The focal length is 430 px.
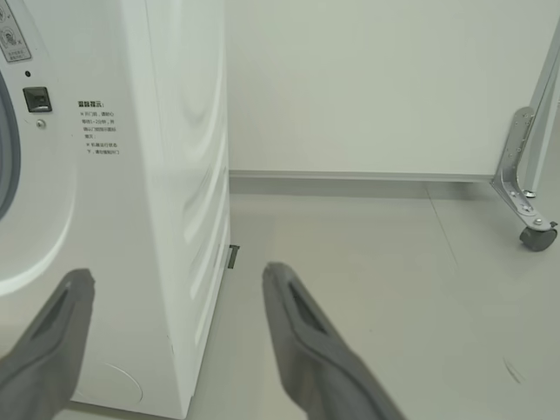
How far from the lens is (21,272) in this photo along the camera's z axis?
439 mm

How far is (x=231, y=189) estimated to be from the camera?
113.1cm

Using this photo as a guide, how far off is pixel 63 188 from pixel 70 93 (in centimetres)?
10.1

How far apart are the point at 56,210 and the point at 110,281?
0.09m

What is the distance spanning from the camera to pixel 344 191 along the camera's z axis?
1.14m

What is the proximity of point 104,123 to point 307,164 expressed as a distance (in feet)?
2.42

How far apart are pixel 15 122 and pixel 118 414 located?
444 mm

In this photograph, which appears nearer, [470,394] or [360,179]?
[470,394]

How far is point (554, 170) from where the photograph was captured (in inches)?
49.24

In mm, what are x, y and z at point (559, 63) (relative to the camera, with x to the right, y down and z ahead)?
(532, -285, 967)

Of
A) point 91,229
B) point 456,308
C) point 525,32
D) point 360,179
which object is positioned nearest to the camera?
point 91,229

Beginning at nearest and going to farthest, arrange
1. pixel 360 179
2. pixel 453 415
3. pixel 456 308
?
1. pixel 453 415
2. pixel 456 308
3. pixel 360 179

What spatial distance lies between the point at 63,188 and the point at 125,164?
8.1cm

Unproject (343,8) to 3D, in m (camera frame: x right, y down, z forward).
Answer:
(0.116, -0.381, 0.866)

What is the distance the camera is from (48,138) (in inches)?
13.80

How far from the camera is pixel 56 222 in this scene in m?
0.40

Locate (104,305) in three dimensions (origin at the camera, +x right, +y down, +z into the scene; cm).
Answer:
(-18.7, 10.4, 43.7)

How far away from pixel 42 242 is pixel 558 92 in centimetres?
104.4

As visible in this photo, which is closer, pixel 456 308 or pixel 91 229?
pixel 91 229

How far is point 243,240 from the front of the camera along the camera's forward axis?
3.107ft

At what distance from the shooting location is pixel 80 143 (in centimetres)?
33.3

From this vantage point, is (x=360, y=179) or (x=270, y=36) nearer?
(x=270, y=36)

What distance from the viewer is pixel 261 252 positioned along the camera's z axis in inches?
36.05
